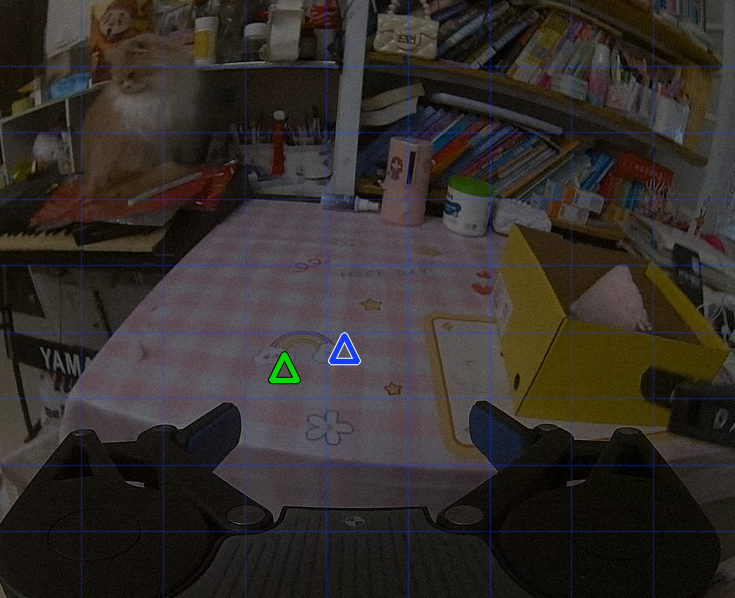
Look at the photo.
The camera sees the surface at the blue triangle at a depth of 40 cm.
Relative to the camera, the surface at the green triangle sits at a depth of 36 cm.
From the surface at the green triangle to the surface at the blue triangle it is 7 cm.
